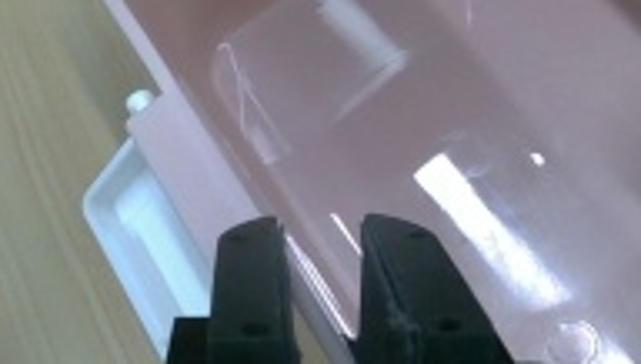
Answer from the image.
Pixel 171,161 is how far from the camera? approx. 11.7 cm
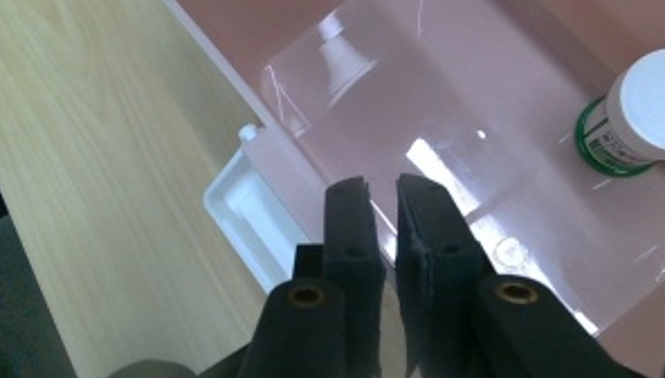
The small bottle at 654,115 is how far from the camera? approx. 17.8 cm
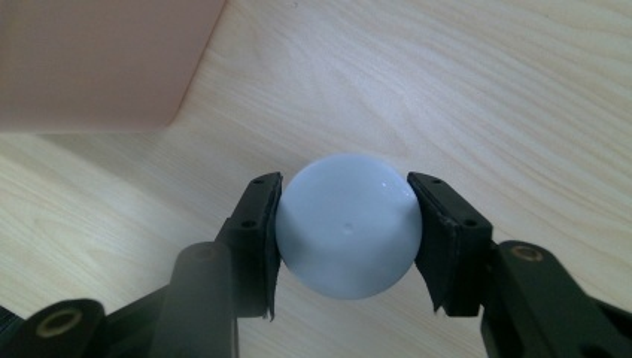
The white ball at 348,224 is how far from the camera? approx. 8.6 cm
